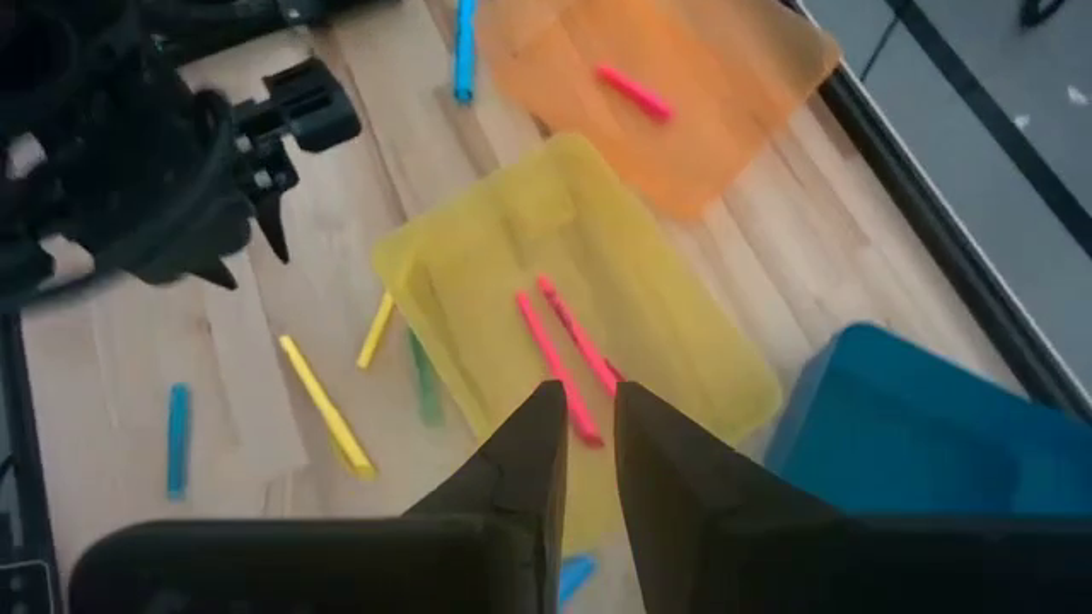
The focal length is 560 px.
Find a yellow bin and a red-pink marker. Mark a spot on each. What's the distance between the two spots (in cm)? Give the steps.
Yellow bin: at (551, 220), depth ≈ 47.5 cm
Red-pink marker: at (650, 103), depth ≈ 49.6 cm
Offset in the image plane ≈ 14.1 cm
Depth offset = 49.6 − 47.5 = 2.1 cm
Distance = √(offset in the image plane² + depth offset²) = √(14.1² + 2.1²) = 14.3 cm
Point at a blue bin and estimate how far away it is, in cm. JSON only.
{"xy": [908, 440], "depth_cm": 41.6}
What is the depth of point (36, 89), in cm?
19.5
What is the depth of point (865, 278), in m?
0.45
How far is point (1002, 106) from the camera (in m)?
1.47
